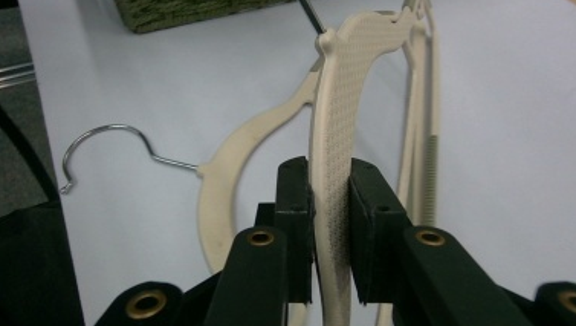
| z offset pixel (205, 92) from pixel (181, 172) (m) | 0.037 |
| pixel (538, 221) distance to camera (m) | 0.194 |
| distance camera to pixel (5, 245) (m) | 0.297 |
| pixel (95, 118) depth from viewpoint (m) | 0.212 |
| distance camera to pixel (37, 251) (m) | 0.289 |
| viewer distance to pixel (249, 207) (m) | 0.185 |
